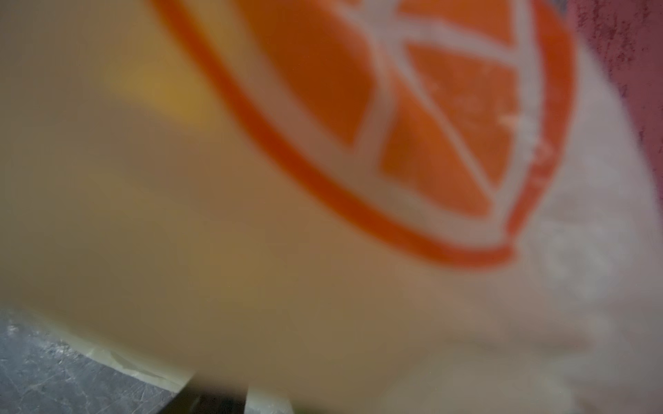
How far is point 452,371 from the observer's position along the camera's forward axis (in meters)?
0.166

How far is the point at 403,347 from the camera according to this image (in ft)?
0.499

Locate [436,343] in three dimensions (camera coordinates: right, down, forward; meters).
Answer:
(0.079, 0.095, 0.167)

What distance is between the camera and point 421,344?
0.162 metres

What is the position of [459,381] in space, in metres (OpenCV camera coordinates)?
(0.096, 0.121, 0.169)

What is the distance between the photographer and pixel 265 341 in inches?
4.68

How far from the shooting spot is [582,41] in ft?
0.982

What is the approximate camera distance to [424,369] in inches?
2.93

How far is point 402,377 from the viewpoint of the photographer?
14.7 cm

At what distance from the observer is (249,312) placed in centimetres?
12.1

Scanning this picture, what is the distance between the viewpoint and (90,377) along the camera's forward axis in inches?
5.30
